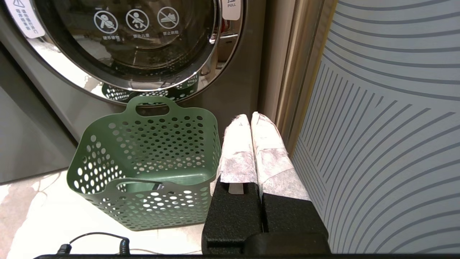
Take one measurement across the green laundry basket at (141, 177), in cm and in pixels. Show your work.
Physical span ~ 40.6 cm
Edges: (127, 227), (165, 97)
Span in pixels = sqrt((165 - 127)**2 + (227 - 97)**2) = 135 px
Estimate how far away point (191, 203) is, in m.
0.615
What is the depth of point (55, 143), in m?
0.816
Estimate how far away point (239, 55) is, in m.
0.690
